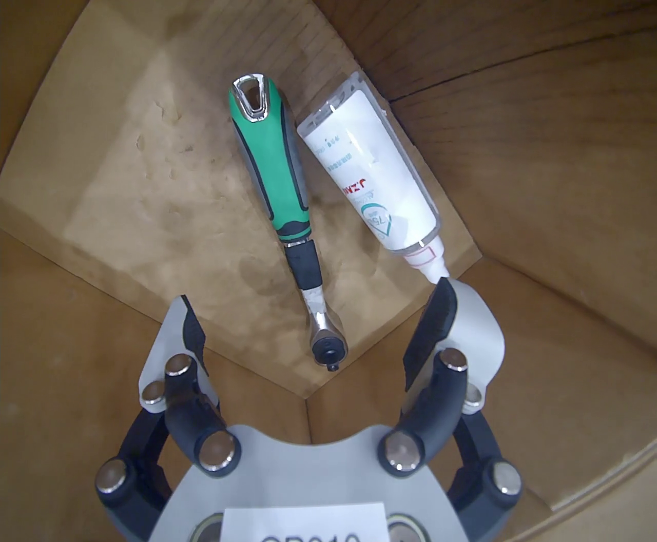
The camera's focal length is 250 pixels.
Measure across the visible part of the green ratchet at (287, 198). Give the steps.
Physical span ≈ 19.2 cm
Edges: (247, 74), (340, 363)
Apparent span = √((340 - 247)² + (363 - 74)²) = 304 px
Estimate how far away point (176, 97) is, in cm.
12.8
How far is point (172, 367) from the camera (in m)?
0.080
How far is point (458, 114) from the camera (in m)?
0.105
